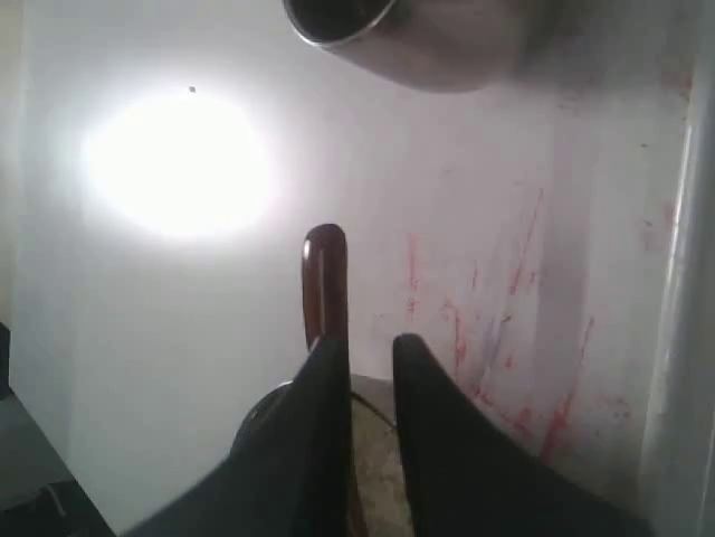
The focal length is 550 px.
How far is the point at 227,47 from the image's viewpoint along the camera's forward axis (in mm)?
372

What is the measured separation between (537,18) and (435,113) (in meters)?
0.057

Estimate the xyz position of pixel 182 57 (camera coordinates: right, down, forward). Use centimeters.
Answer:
(-13.2, -14.1, 42.1)

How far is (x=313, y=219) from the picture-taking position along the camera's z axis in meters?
0.294

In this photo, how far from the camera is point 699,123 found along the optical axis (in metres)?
0.164

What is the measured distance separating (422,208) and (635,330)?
9.8 centimetres

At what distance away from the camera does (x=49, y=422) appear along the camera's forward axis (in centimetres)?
61.9

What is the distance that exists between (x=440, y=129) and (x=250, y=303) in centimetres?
16.4

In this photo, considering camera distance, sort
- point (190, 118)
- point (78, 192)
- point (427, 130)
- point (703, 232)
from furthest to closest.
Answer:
point (78, 192), point (190, 118), point (427, 130), point (703, 232)

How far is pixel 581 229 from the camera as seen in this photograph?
18.8cm

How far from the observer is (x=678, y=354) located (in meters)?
0.164

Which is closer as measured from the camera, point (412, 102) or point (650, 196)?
point (650, 196)

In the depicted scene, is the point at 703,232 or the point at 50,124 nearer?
the point at 703,232

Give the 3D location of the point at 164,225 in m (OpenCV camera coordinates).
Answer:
(-0.148, -0.014, 0.428)

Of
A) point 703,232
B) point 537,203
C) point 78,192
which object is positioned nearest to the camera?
point 703,232

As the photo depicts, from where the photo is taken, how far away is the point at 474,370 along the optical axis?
215mm

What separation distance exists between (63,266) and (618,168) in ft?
1.964

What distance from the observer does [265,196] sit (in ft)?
1.080

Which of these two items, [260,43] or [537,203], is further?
[260,43]

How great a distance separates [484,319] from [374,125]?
0.108 meters

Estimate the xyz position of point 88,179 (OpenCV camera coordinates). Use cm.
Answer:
(-27.2, -6.5, 56.5)

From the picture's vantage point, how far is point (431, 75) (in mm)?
186

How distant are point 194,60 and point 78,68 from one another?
0.281 metres
